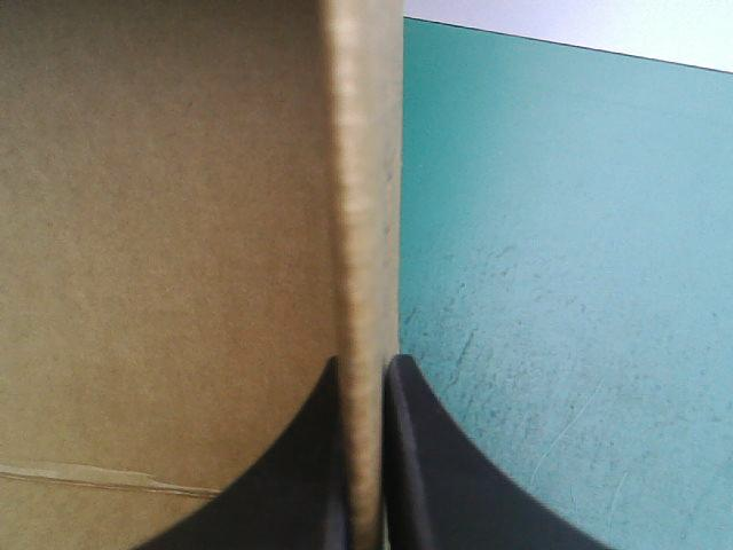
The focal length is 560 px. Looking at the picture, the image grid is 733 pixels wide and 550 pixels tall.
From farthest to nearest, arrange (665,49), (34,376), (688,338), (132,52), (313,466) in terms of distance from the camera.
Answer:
(665,49) → (688,338) → (34,376) → (132,52) → (313,466)

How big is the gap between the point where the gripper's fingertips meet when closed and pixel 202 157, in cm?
7.9

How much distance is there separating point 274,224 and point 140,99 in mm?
48

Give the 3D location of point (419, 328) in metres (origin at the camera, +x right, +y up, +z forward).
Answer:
(0.041, -0.060, 0.424)

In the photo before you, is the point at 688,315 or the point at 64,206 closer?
the point at 64,206

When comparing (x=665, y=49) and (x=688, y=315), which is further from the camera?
(x=665, y=49)

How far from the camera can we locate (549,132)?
0.478 m

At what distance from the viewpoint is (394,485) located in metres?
0.091

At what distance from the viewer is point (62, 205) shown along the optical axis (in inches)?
6.29

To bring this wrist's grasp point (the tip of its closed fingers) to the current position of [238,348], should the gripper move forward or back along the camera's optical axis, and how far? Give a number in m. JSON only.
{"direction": "forward", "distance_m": 0.045}

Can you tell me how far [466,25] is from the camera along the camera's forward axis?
545 mm

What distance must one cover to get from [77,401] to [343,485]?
131mm

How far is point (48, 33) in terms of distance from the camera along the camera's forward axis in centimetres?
15.0

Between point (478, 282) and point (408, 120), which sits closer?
point (478, 282)

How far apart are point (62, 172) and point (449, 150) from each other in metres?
0.372

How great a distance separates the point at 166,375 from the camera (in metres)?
0.171

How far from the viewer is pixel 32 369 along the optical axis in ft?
0.569

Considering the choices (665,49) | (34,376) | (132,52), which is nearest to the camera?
(132,52)

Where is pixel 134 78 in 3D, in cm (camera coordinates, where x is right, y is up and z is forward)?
(-6.1, 4.5, 15.0)

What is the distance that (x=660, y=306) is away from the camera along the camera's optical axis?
0.399m

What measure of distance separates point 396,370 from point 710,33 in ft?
1.689

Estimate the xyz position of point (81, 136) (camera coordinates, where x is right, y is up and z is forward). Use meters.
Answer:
(-0.077, 0.030, 0.155)

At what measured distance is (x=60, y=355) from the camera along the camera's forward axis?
0.171 metres

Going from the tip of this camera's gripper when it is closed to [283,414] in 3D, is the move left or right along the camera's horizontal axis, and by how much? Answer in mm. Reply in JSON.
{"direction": "left", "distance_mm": 26}

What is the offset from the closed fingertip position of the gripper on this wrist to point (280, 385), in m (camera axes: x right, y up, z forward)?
(-0.027, -0.009, 0.048)

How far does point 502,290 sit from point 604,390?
0.314 feet

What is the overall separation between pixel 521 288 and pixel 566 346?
52 mm
